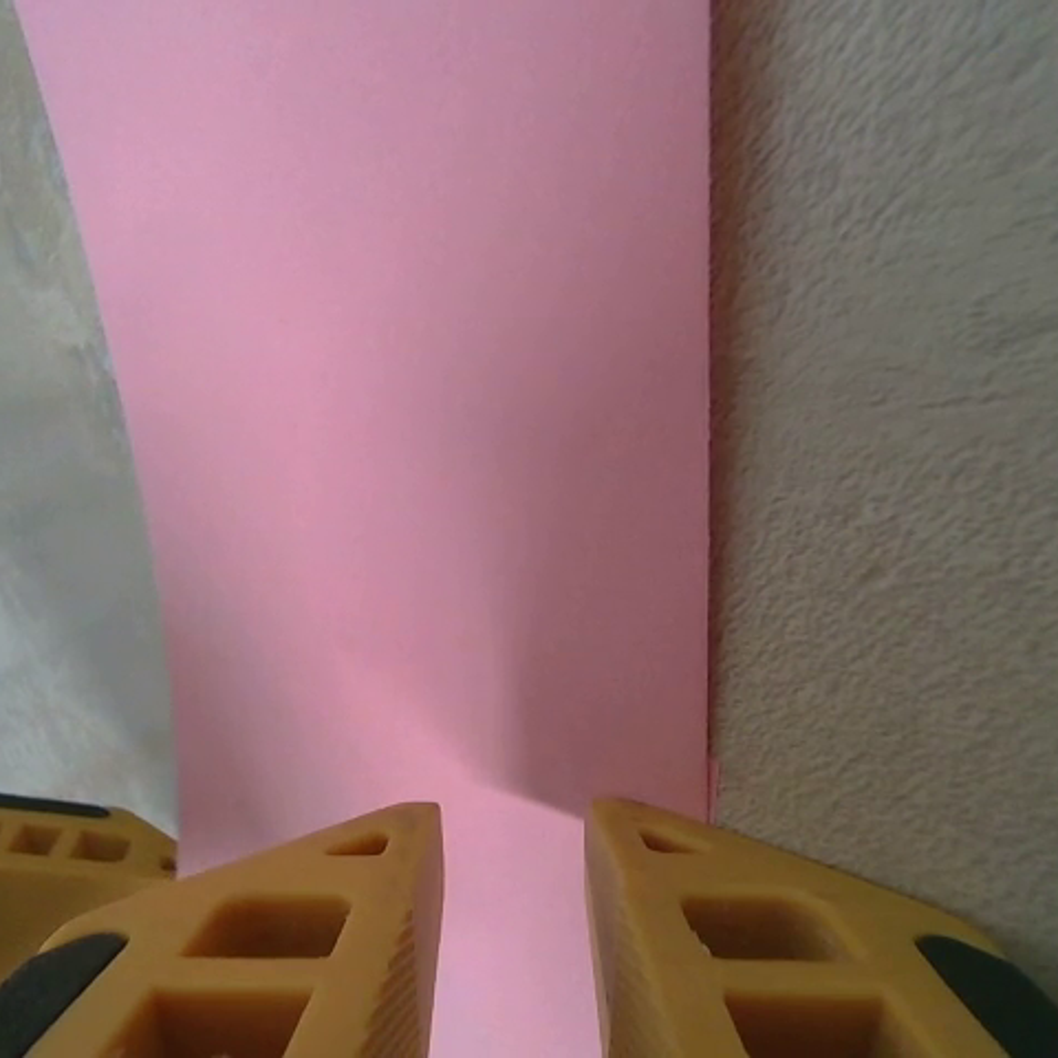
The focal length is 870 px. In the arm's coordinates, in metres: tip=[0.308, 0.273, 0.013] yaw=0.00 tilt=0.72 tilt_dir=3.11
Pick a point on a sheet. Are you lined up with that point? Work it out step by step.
Sheet: pixel (413, 397)
Where the gripper would land if lowered straight down: (558, 807)
Gap right in the picture ≈ -0.018 m
Gap up in the picture ≈ 0.044 m
Picture right, in the arm's axes = (cos(yaw), sin(yaw)) = (cos(0.00), sin(0.00)) = (1.000, 0.000)
Picture up, in the arm's axes = (-sin(yaw), cos(yaw)) = (0.000, 1.000)
Move = gap right × picture right + gap up × picture up = -0.018 × (1.000, 0.000) + 0.044 × (0.000, 1.000) = (-0.018, 0.044) m
Target = tip + move = (0.308, 0.273) + (-0.018, 0.044) = (0.290, 0.317) m
Length of the move = √((-0.018)² + 0.044²) = 0.048 m
Lined up (within 0.02 m)? 0.048 ≥ 0.02, so no
